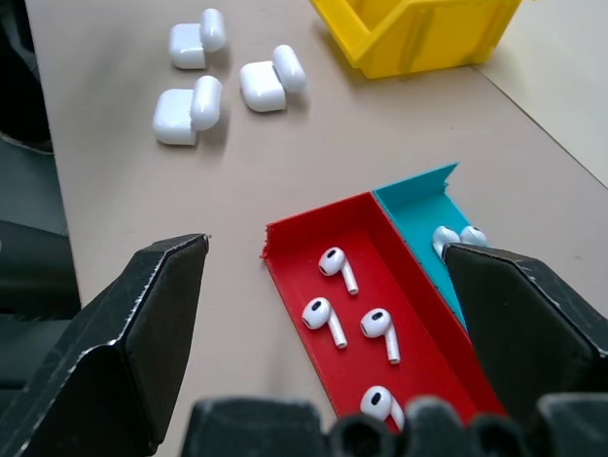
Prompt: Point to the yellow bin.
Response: 421,27

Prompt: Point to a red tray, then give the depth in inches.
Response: 326,316, 8.0 inches

